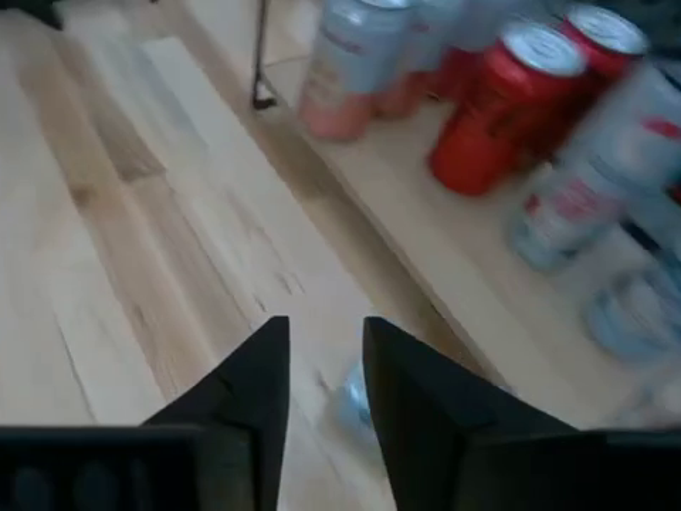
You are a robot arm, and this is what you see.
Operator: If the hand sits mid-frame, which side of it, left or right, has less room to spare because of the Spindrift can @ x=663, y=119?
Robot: right
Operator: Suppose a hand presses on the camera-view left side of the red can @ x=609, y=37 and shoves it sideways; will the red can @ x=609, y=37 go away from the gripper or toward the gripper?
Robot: away from the gripper
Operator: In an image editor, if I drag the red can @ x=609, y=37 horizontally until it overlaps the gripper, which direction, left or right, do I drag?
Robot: left
